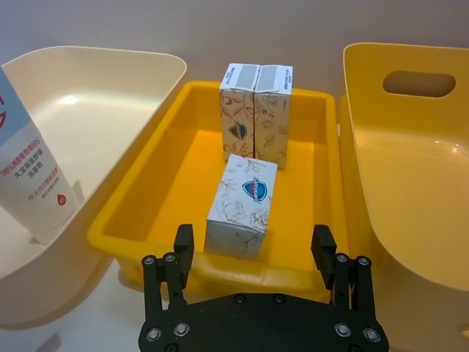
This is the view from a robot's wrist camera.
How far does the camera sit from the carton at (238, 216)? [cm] The distance between the lens and the carton at (238, 216) is 16.9 cm.
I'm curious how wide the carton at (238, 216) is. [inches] The width of the carton at (238, 216) is 1.4 in.
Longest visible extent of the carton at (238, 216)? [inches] Judging from the image, the carton at (238, 216) is about 2.6 in long.
